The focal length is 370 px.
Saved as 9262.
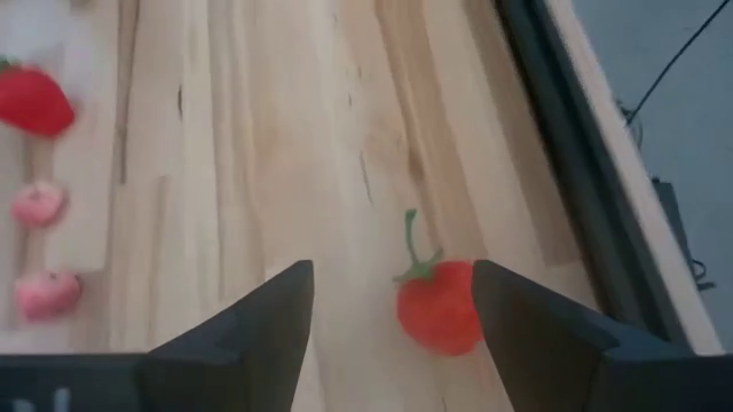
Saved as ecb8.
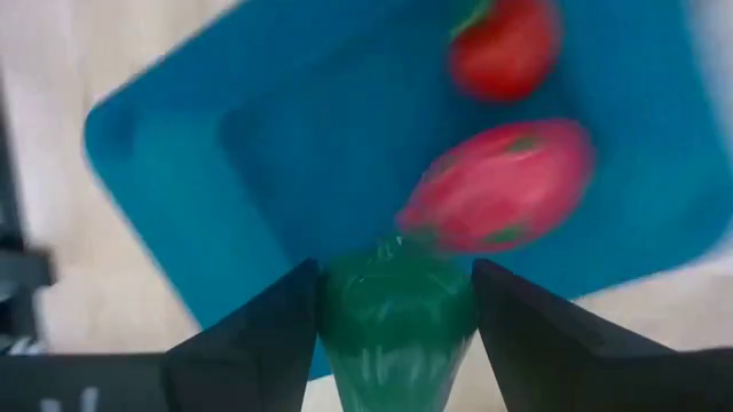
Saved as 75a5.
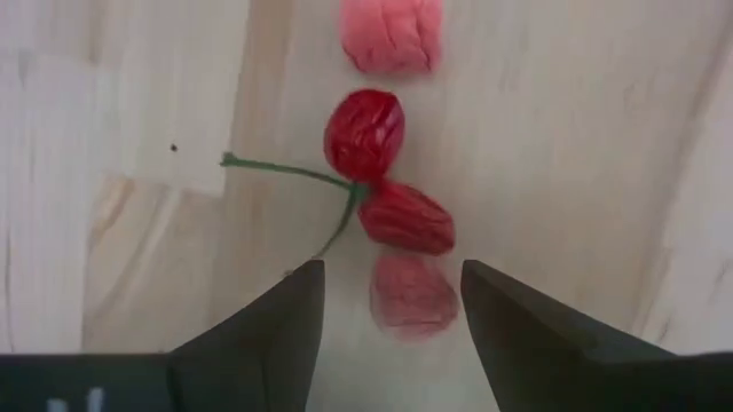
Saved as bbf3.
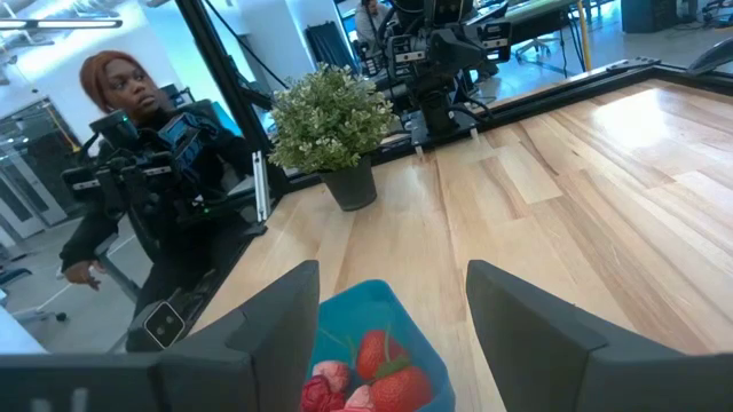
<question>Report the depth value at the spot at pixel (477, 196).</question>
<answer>19.6 inches</answer>
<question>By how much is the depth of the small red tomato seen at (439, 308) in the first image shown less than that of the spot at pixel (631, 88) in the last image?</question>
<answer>18.9 inches</answer>
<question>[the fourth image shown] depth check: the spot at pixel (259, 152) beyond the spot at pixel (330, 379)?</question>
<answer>yes</answer>
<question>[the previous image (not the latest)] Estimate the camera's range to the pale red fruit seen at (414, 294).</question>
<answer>4.3 inches</answer>
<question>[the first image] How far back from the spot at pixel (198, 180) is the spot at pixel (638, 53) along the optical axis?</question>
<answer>34.6 inches</answer>
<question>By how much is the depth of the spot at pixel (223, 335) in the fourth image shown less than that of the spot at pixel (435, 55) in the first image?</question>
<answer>6.2 inches</answer>
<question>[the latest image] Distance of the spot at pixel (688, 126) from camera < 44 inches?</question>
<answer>yes</answer>
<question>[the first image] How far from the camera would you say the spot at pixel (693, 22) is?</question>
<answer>43.2 inches</answer>
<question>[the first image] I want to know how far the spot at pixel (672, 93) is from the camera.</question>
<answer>41.3 inches</answer>
